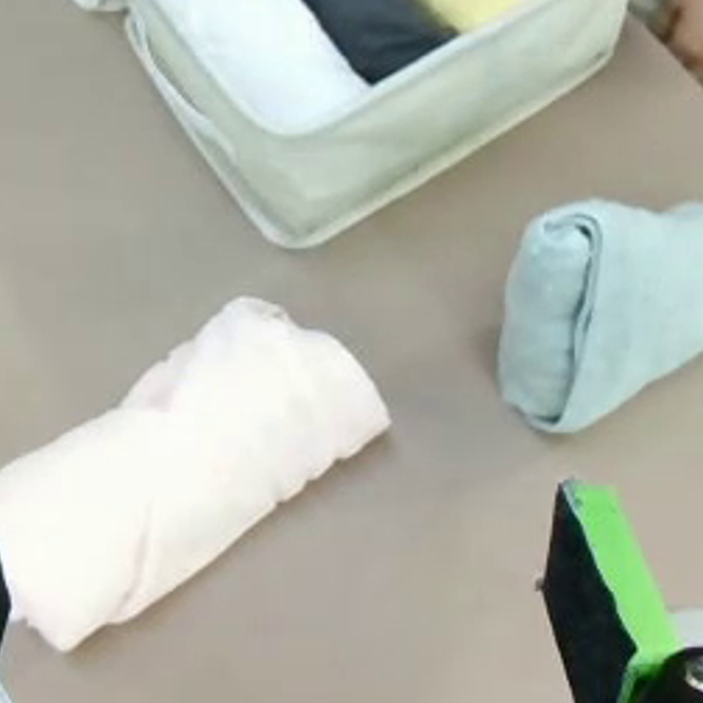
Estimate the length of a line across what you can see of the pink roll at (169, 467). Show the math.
Physical size ≈ 9.4 cm
Opposite edges: (123, 403), (228, 547)
Size in pixels = sqrt((228 - 123)^2 + (547 - 403)^2) = 178 px
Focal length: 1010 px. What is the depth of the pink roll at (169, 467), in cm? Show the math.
Distance from the camera = focal length * physical size / size in pixels = 1010 * 9.4 / 178 = 53.3 cm
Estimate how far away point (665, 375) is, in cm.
59.1
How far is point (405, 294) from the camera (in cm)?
61.8
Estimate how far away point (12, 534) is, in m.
0.49
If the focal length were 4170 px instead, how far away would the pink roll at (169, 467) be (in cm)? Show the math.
Distance from the camera = focal length * physical size / size in pixels = 4170 * 9.4 / 178 = 220.2 cm
